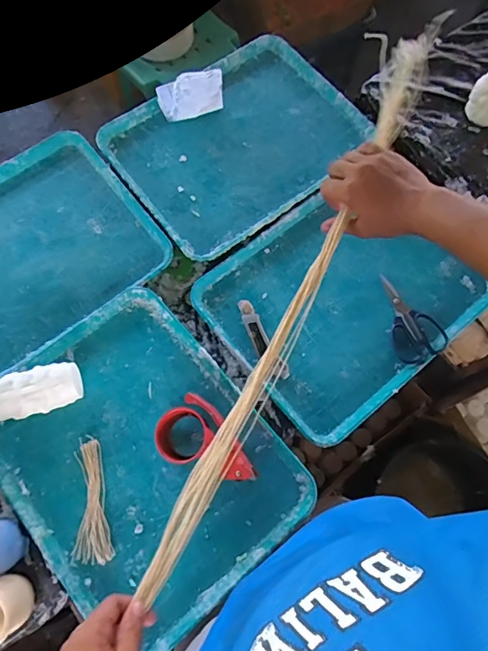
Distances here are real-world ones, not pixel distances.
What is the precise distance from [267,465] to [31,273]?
0.492 metres

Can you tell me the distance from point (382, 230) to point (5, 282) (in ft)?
1.952

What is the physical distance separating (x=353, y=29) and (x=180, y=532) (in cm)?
172.2

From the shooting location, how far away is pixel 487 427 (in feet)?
3.786

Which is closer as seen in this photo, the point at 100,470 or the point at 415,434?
the point at 100,470

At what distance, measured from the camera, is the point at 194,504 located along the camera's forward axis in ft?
1.579

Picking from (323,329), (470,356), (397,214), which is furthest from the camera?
(470,356)

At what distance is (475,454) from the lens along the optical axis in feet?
3.447

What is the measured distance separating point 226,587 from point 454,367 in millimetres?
826

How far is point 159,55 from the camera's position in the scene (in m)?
1.340

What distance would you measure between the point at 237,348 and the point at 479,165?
53.6cm

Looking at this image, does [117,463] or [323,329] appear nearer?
[117,463]

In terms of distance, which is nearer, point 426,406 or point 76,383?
point 76,383

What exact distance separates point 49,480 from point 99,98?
147.2 centimetres

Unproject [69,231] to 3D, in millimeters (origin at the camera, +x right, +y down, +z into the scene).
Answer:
(-302, -162, 767)

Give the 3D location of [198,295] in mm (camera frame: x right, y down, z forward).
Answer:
(-75, -51, 737)

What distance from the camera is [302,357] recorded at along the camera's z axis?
712 mm

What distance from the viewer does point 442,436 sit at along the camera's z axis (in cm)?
109.2

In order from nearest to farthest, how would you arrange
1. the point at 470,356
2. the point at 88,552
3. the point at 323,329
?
the point at 88,552 < the point at 323,329 < the point at 470,356

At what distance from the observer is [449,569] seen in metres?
0.294

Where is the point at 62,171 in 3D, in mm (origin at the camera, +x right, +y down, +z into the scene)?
(-331, -281, 809)

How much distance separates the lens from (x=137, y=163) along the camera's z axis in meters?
0.823

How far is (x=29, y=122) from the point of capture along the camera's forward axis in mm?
1769
